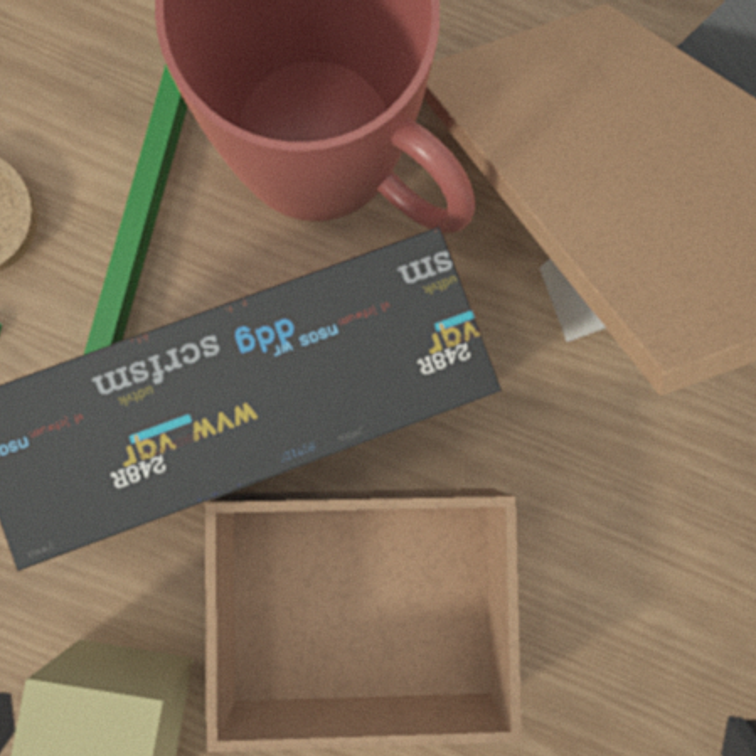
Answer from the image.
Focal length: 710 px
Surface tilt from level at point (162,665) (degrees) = 90
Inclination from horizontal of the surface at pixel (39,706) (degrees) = 0
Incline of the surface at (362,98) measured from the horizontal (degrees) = 0
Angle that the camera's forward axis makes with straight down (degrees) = 5
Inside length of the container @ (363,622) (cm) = 11.4
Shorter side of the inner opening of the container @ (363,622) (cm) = 8.8
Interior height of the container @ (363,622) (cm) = 4.2
